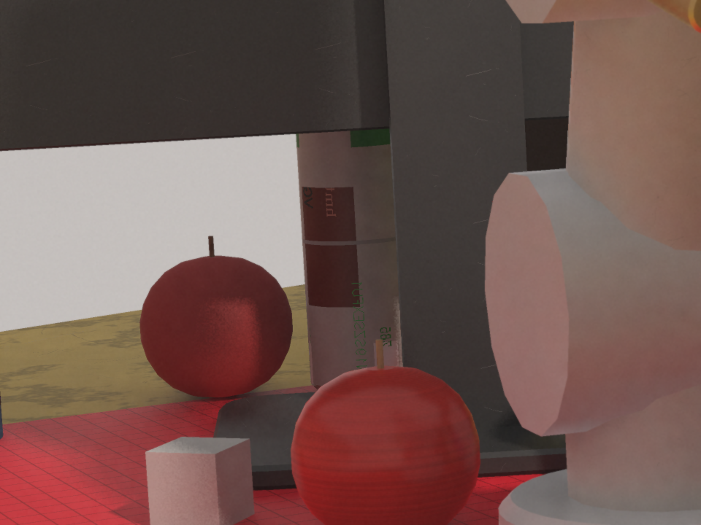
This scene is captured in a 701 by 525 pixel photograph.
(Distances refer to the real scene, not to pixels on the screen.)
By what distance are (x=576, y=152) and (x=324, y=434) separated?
16.6 centimetres

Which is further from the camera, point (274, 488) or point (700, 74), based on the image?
point (274, 488)

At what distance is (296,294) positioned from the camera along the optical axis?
1.584m

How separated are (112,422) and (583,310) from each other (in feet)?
1.547

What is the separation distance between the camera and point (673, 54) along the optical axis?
0.718 metres

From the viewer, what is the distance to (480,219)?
1.034 meters

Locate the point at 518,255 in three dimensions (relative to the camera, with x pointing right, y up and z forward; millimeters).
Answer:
(52, 2, 772)

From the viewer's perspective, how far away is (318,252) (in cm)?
119.1

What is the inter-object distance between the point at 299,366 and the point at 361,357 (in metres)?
0.114

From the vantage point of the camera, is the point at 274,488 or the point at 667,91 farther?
the point at 274,488

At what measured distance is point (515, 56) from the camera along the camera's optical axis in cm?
102.6

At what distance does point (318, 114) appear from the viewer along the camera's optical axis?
1.054 metres

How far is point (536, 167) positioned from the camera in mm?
1652

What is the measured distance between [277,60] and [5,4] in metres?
0.116

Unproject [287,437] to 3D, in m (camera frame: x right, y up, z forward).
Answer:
(-0.026, -0.073, 1.048)

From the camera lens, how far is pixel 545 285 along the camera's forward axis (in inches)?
29.47

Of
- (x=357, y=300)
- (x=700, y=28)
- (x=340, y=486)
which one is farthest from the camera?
(x=357, y=300)
